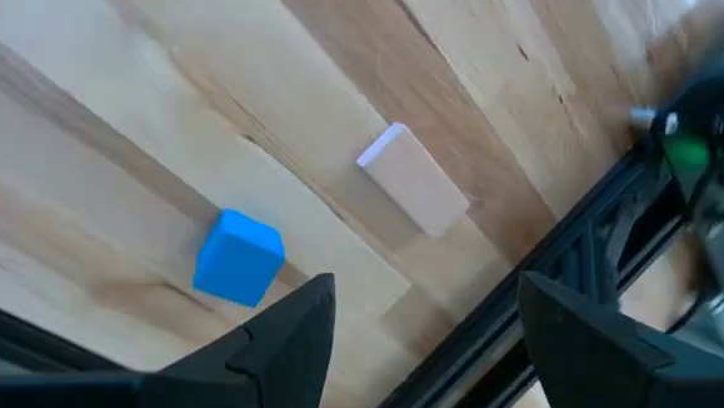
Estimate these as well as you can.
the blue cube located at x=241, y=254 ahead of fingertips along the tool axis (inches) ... 2.6
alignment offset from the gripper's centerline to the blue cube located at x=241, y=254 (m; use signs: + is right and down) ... -0.076, 0.021
